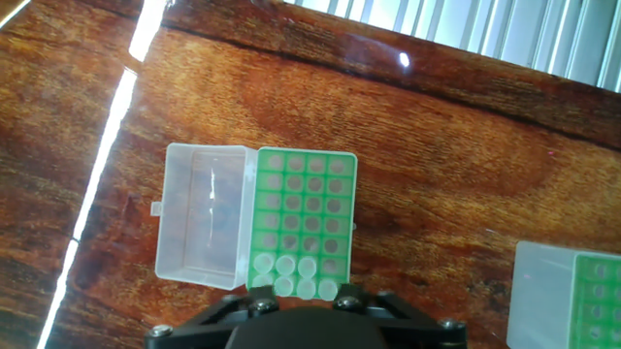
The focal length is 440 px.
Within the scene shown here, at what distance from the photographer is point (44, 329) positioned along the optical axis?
502mm

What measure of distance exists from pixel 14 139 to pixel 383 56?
1.451 feet

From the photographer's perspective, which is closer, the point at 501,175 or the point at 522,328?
the point at 522,328

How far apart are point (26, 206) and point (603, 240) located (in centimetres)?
66.1

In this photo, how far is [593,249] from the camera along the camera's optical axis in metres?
0.497

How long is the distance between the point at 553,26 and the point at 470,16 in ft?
0.319

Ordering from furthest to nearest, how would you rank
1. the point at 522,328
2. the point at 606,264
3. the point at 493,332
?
the point at 493,332, the point at 522,328, the point at 606,264

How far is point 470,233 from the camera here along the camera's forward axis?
0.500 meters

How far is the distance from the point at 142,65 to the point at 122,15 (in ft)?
0.209

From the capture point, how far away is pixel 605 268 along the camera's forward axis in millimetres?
367

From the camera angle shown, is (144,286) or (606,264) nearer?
(606,264)

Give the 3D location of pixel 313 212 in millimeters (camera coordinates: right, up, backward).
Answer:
(0, -36, -368)

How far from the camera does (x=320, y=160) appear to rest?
37.0cm

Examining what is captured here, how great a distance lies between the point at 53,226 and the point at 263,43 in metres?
0.322

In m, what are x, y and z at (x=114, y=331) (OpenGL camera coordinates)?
(-0.226, -0.183, -0.501)

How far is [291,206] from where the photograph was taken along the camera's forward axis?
369mm

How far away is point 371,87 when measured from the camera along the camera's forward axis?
51.0 cm

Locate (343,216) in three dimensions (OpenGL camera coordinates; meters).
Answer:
(0.026, -0.039, -0.367)

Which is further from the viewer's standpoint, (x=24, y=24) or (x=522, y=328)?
(x=24, y=24)

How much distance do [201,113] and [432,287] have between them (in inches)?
13.06

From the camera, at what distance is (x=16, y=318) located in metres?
0.503

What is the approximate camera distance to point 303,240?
0.366 m

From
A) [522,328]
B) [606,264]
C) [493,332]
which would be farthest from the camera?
[493,332]
